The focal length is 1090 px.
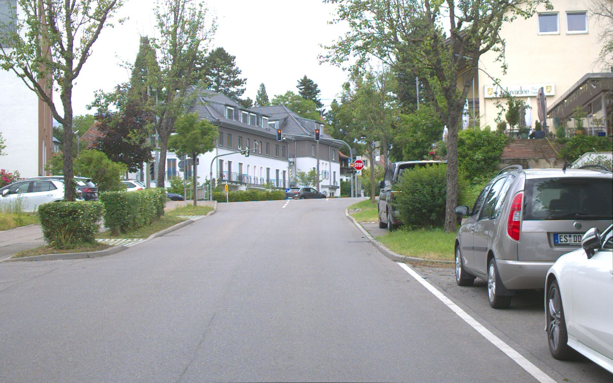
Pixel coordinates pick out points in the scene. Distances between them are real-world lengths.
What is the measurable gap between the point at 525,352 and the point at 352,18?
1331cm

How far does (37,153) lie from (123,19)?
31091 millimetres

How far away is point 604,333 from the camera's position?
7633 millimetres

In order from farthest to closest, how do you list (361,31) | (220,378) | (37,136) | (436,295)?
(37,136), (361,31), (436,295), (220,378)

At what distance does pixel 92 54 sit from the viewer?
72.8ft

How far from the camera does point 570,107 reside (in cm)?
4949

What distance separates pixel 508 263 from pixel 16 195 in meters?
31.1

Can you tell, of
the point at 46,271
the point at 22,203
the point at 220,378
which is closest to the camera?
the point at 220,378

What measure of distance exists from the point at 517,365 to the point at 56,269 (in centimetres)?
1174

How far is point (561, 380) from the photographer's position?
27.3ft

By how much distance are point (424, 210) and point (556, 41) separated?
109 feet

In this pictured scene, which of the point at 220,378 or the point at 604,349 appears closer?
the point at 604,349

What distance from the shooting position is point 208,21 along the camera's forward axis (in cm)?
3744

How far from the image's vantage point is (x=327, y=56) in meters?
24.7

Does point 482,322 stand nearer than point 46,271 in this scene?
Yes

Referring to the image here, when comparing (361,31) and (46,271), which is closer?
(46,271)

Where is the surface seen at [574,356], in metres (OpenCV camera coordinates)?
(2.16, 1.34, 8.76)

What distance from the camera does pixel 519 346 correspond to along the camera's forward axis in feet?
32.8

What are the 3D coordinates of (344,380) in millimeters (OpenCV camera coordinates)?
(300, 1460, 8330)

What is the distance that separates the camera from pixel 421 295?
14247mm

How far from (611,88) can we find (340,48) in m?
22.5

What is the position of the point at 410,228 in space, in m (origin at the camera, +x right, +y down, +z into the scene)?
(2.44, 0.93, 25.26)

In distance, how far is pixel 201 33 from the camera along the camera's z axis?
1484 inches
